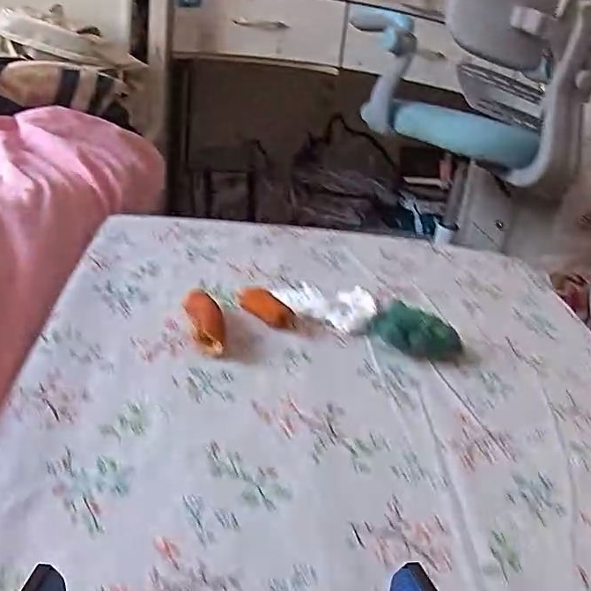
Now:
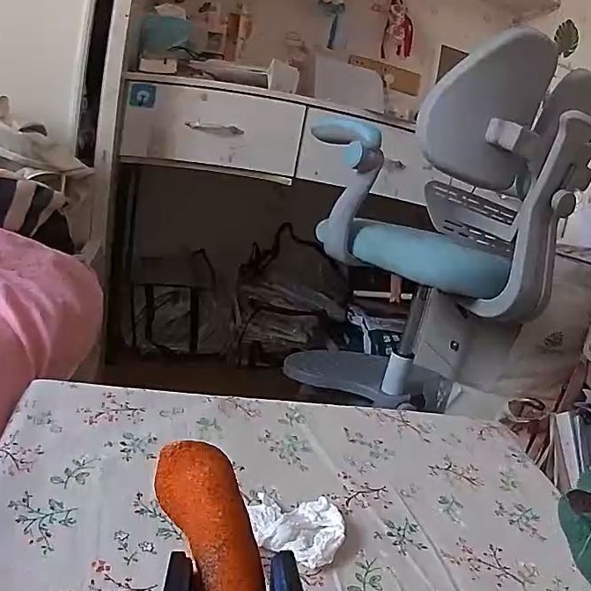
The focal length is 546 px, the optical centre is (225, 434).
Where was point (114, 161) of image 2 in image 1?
[166, 57]
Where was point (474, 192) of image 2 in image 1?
[503, 73]
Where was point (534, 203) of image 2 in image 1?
[559, 82]
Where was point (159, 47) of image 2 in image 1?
out of view
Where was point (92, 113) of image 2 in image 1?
[143, 15]
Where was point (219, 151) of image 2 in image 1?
[267, 44]
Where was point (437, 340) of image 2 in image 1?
[482, 220]
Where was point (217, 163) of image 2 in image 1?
[266, 55]
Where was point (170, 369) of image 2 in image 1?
hidden
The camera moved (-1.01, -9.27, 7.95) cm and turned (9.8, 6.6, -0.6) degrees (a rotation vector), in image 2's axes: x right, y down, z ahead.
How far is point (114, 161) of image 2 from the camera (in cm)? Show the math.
In image 1: (166, 57)
Lens distortion: too large to triangulate
Depth by eye: about 106.7 cm
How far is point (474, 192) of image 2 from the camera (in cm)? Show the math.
In image 1: (503, 73)
Lens distortion: too large to triangulate
Depth by eye: about 78.5 cm
